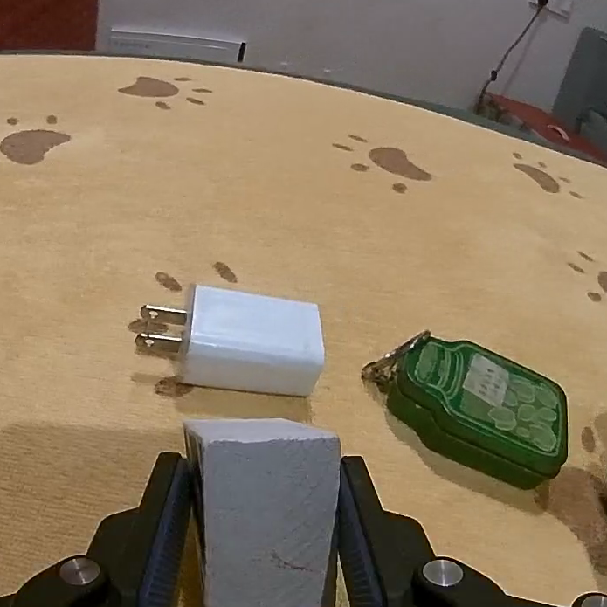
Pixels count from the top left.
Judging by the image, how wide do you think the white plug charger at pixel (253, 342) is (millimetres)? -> Approx. 31 mm.
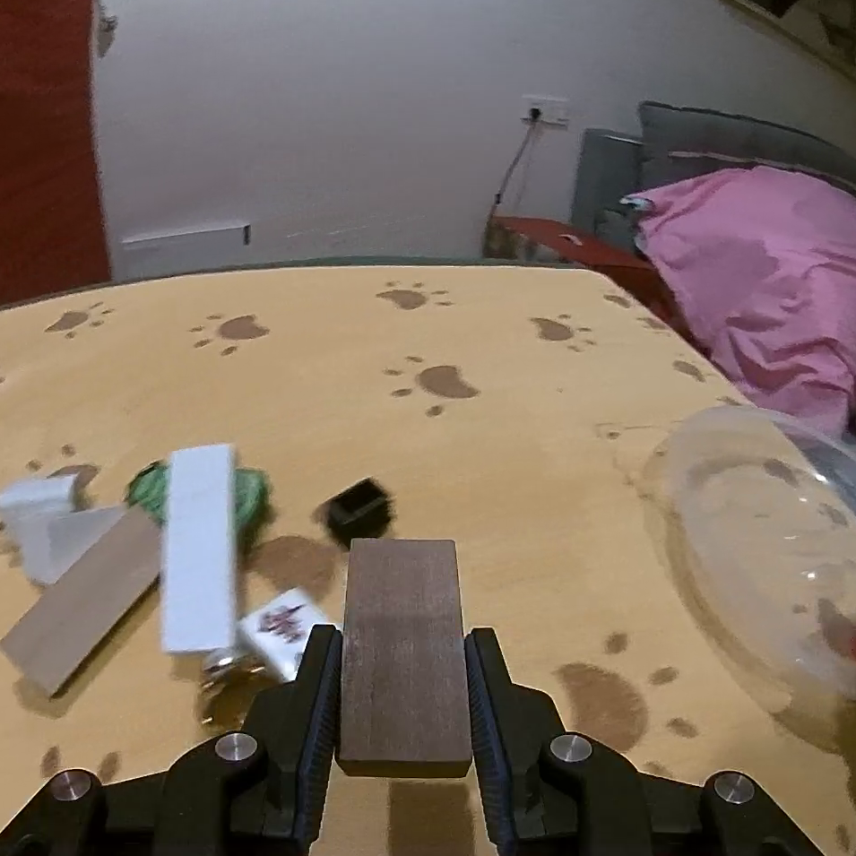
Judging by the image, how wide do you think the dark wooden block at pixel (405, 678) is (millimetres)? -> Approx. 25 mm.
